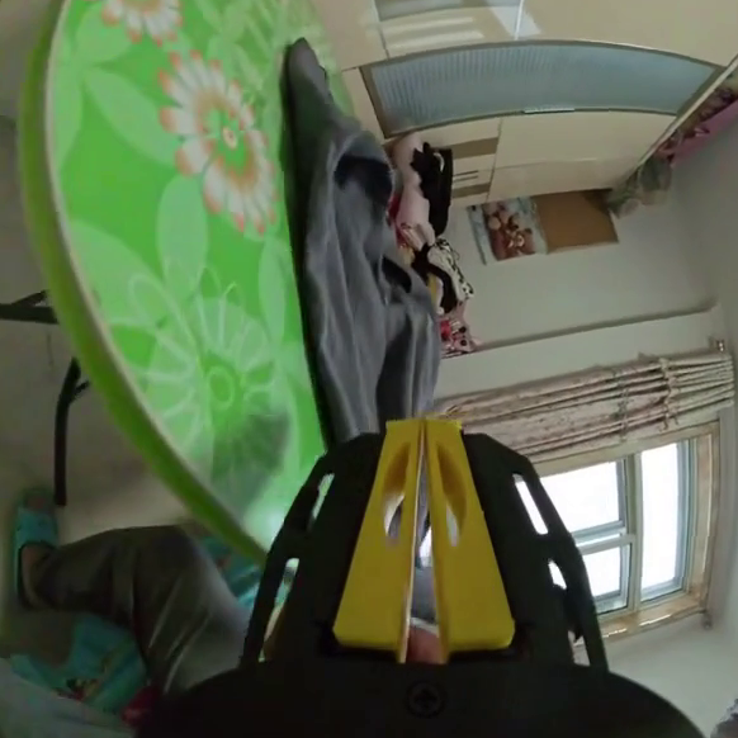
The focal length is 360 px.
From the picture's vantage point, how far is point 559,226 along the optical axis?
256.6 centimetres

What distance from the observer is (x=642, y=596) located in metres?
2.50

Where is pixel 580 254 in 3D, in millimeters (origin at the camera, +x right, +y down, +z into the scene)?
(1681, -999, 2545)

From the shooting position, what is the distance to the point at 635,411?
7.167ft

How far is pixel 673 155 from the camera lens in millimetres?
1626

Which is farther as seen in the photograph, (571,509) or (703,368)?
(571,509)

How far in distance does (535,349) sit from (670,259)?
1.56 m

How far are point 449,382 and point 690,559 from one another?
3194 millimetres

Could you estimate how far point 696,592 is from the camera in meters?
2.20

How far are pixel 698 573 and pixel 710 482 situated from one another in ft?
3.62

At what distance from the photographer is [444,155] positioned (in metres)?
1.62

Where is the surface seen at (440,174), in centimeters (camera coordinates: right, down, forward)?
(31.6, -93.9, 156.8)

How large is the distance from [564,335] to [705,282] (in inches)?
60.77

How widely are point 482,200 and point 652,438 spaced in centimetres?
227.9

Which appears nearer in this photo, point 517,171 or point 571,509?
point 517,171

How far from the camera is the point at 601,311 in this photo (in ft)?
8.18

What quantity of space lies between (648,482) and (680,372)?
123.7 centimetres

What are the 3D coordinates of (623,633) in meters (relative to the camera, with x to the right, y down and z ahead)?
(2.471, 2.511, 2.252)

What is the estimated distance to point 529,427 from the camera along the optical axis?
2.37m

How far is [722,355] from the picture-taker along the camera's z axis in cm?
197.4
